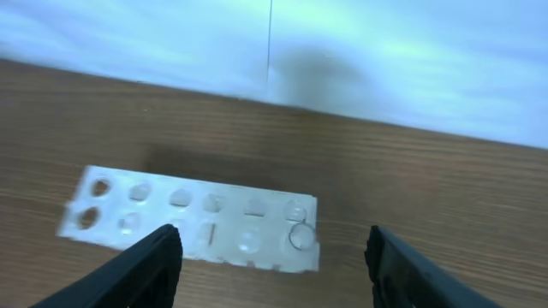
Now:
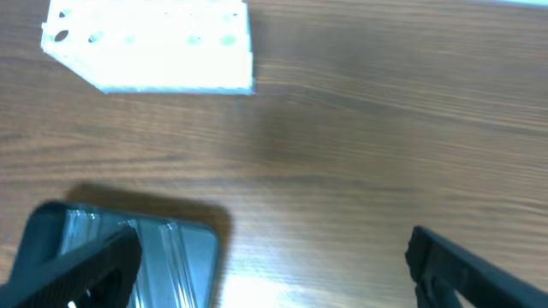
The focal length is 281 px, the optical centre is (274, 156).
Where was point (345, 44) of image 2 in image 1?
[400, 191]
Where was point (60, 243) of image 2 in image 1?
out of view
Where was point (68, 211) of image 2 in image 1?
out of view
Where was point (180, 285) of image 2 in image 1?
out of view
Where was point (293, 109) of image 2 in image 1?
[348, 272]
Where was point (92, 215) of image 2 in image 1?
out of view
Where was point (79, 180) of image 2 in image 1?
out of view
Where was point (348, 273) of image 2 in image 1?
out of view
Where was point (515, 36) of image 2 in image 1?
out of view
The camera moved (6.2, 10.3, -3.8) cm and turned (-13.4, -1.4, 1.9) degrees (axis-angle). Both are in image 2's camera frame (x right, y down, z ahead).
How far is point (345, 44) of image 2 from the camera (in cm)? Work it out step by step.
Same point in image 1: (400, 191)
Lens distortion: small
Corrected for the turn = (400, 191) rotated by (13.4, 1.4, -1.9) degrees = (408, 121)
Parallax in y = 121 - 44 = 77 px
Pixels from centre = 121 - 156 = -35 px
Depth = (focal length · move down - pixels from centre · move ahead) / parallax = (281 · 10.3 - (-35) · (-3.8)) / 77 = (2894.3 - 133) / 77 = 2761.3 / 77 = 35.9 cm
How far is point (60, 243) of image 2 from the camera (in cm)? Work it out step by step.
Same point in image 1: out of view, so can't triangulate
Depth ≈ 29.1 cm
